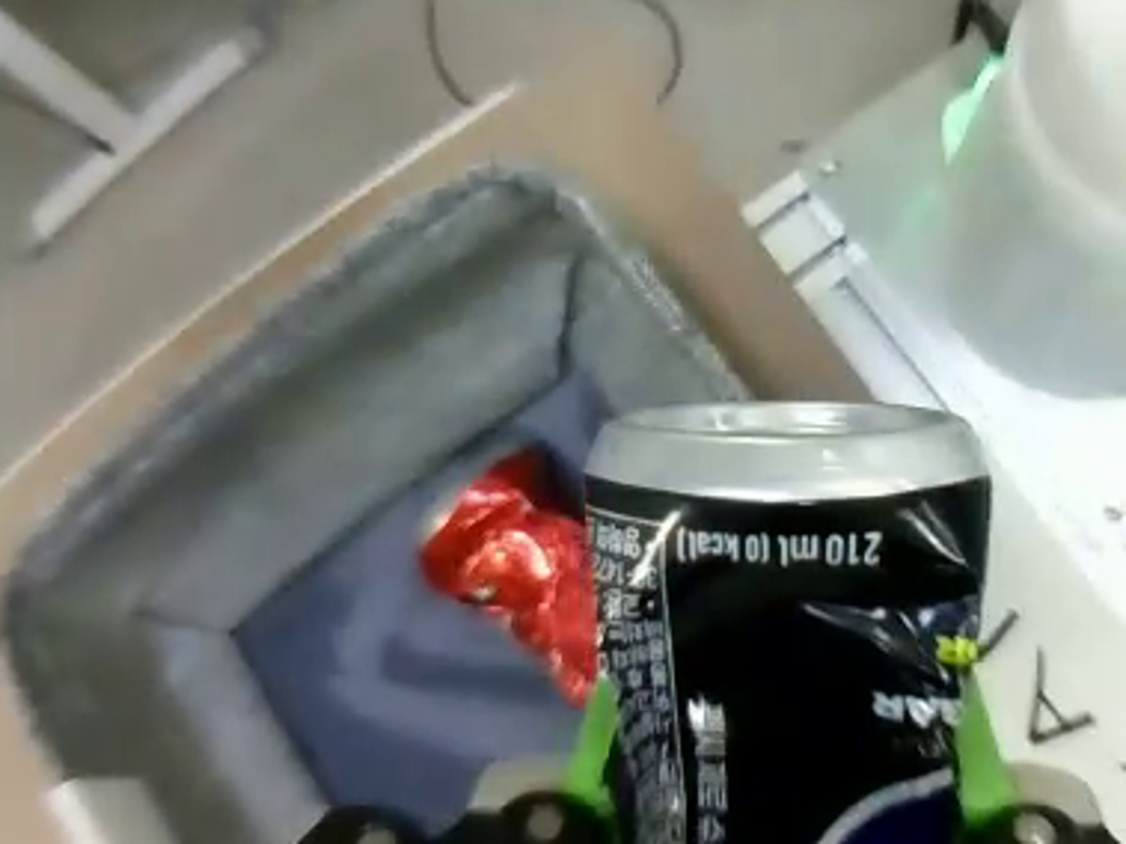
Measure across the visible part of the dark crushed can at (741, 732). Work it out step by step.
True size ≈ 4.2 cm
Endpoints: (619, 732), (952, 732)
Apparent size = 952 - 619 = 333 px
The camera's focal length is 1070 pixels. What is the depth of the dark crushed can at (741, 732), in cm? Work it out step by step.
Depth = focal length * true size / apparent size = 1070 * 4.2 / 333 = 13.5 cm
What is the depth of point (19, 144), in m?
1.026
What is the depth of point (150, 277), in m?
0.958
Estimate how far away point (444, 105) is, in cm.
95.6
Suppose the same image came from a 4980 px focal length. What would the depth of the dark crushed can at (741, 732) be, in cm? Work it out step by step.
Depth = focal length * true size / apparent size = 4980 * 4.2 / 333 = 62.8 cm
